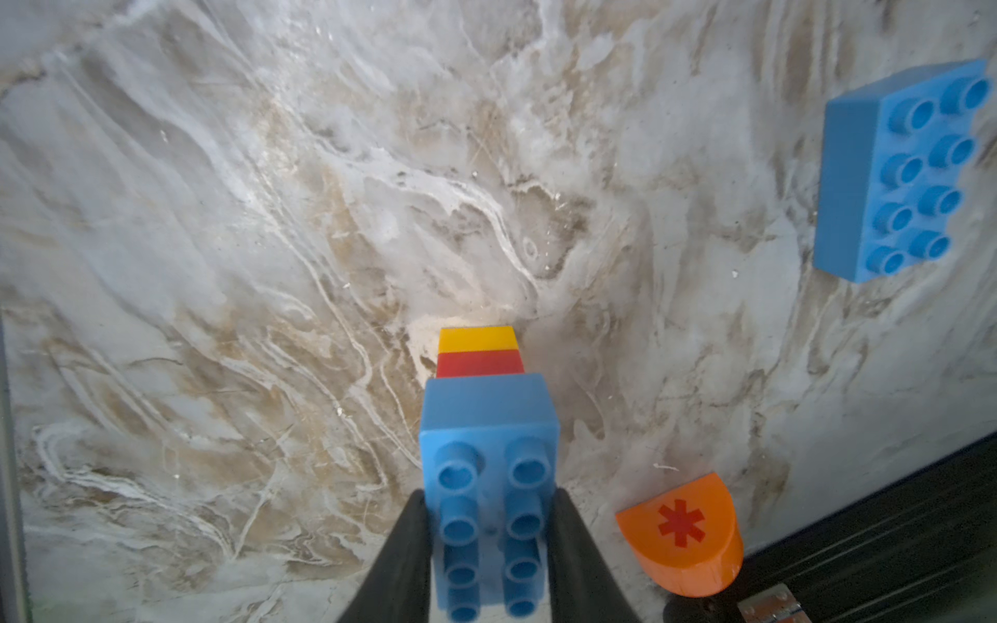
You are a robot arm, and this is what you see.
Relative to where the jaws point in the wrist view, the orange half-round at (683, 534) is 10.0 cm down.
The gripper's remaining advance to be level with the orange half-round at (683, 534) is 5.8 cm.
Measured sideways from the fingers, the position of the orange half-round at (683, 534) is 10.4 cm right.
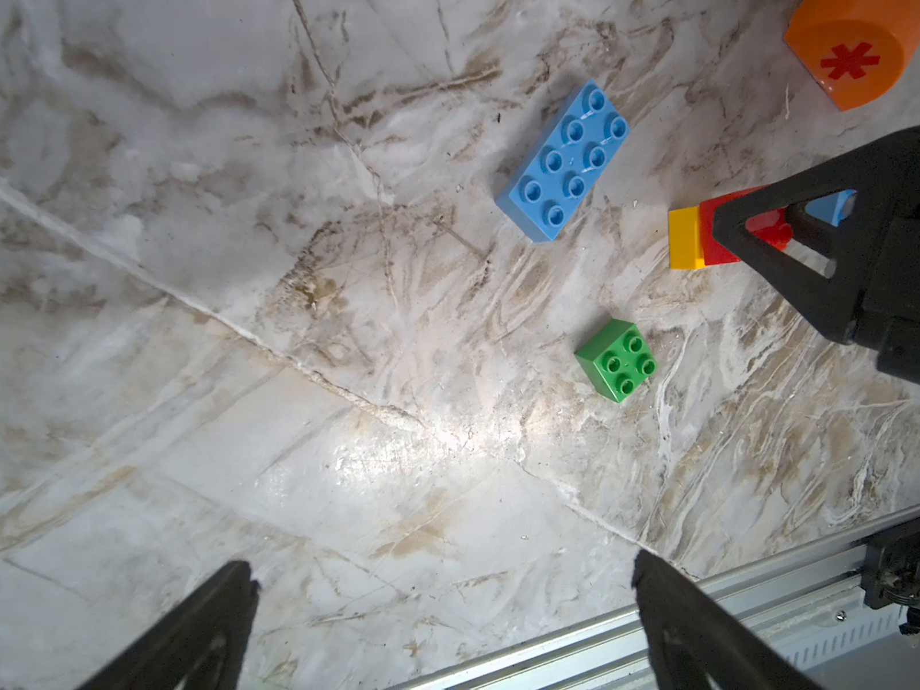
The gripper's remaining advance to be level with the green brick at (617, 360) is 12.8 cm.
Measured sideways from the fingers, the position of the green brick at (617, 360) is 9.6 cm right.
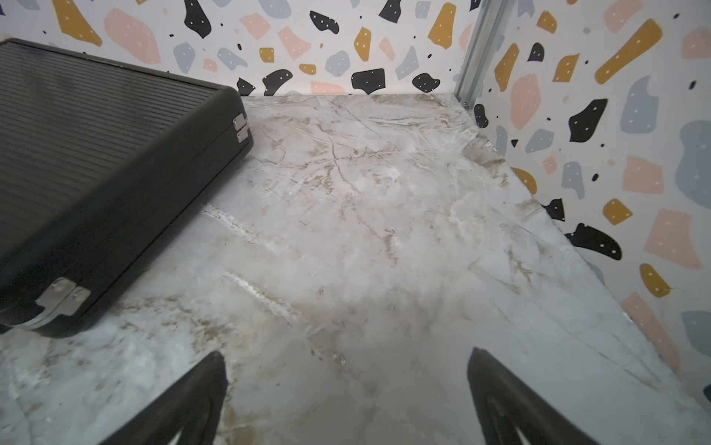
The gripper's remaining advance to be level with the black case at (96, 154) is 10.5 cm.
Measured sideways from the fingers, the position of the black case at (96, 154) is 17.2 cm left.
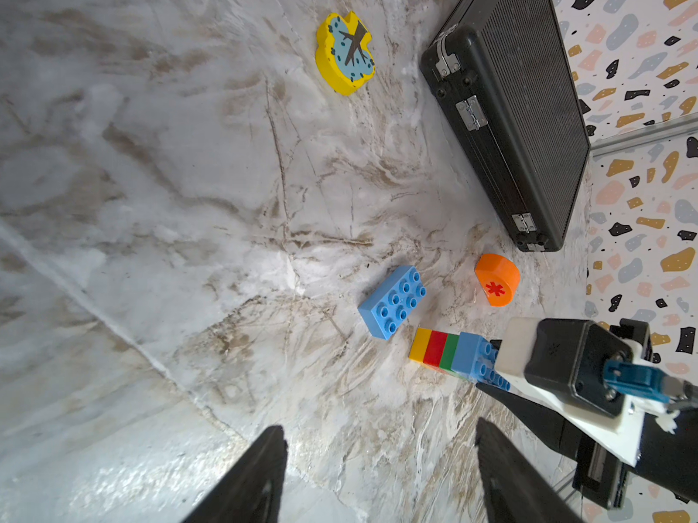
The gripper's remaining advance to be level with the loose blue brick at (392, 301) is 15.1 cm.
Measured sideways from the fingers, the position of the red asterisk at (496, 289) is 14.8 cm right.
